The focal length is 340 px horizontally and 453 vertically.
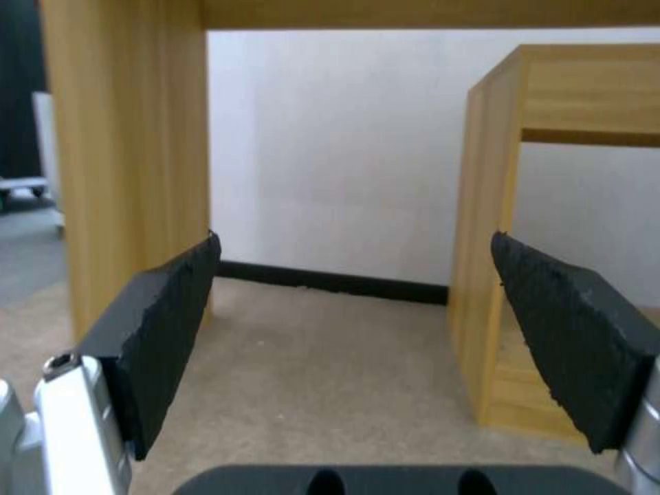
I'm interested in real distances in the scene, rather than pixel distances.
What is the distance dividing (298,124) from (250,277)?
0.45 meters

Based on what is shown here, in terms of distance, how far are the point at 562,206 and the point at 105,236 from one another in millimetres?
1135

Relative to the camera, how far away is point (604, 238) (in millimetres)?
933

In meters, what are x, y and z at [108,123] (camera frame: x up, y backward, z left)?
(0.169, -0.597, 0.402)

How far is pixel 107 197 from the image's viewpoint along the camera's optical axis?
0.61 m

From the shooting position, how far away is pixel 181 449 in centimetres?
56.9

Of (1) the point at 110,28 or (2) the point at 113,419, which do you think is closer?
(2) the point at 113,419

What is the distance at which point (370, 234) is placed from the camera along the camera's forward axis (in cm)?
108.8

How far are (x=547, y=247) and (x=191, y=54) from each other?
1055 millimetres

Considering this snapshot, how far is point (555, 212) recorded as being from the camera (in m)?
0.95

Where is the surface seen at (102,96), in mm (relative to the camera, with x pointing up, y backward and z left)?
(198, -576, 400)

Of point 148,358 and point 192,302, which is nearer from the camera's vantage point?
point 148,358

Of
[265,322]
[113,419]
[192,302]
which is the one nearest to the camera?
[113,419]

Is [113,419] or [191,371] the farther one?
[191,371]

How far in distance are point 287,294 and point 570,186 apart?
90.5cm

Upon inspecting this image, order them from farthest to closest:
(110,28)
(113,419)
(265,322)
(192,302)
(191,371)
(265,322), (191,371), (110,28), (192,302), (113,419)

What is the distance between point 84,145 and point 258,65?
2.109 ft

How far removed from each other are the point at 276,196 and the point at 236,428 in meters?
0.65

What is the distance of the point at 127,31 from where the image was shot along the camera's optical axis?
61.4 centimetres

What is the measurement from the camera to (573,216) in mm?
943

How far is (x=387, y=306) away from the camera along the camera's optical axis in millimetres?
1162

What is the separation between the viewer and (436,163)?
1.01 m

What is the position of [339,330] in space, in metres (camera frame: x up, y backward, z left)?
(-0.184, -0.993, -0.026)
